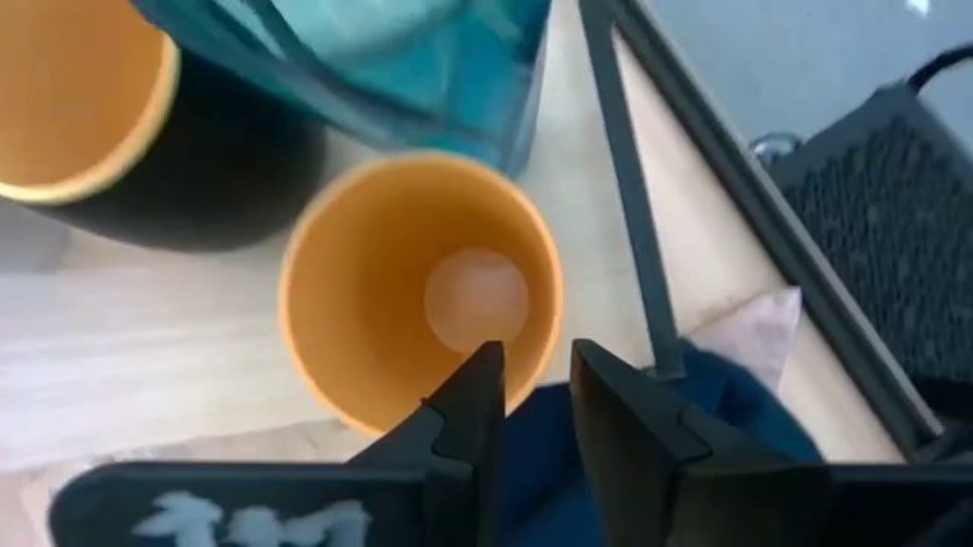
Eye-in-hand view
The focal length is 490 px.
Ignoring sideways offset, the dark mug is ahead of the fingertips along the gripper's pointing direction by 54 millimetres.
Relative to the gripper, the dark mug is on the left.
Pointing the TCP at the dark mug means moving it in the image up.
